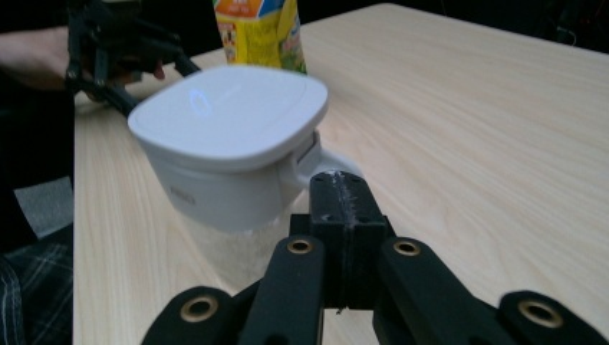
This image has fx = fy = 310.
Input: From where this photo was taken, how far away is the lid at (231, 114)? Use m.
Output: approximately 0.141 meters
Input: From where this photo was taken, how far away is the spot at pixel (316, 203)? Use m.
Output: approximately 0.088 meters
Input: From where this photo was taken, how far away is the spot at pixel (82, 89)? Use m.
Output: approximately 0.294 meters
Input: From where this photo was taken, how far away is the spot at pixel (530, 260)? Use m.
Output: approximately 0.192 meters
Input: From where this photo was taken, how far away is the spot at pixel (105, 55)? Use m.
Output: approximately 0.309 meters
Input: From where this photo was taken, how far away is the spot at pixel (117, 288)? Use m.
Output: approximately 0.207 meters
